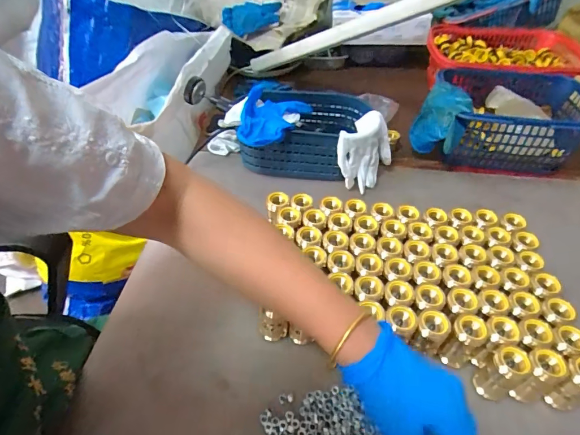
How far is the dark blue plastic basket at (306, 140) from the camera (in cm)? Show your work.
Opposite edges: (243, 163), (371, 109)
Actual size: about 24.6 cm
Apparent size = sqrt((371 - 243)^2 + (163 - 109)^2) = 139 px
Focal length: about 370 px
Depth = focal length * actual size / apparent size = 370 * 24.6 / 139 = 65.5 cm
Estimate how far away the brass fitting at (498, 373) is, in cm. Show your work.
Opposite edges: (477, 393), (526, 352)
Actual size: about 6.3 cm
Apparent size = sqrt((526 - 477)^2 + (393 - 352)^2) = 64 px
Depth = focal length * actual size / apparent size = 370 * 6.3 / 64 = 36.4 cm
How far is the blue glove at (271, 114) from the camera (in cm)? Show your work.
Opposite edges: (253, 86), (309, 113)
Actual size: about 9.8 cm
Apparent size = sqrt((309 - 253)^2 + (113 - 86)^2) = 62 px
Depth = focal length * actual size / apparent size = 370 * 9.8 / 62 = 58.5 cm
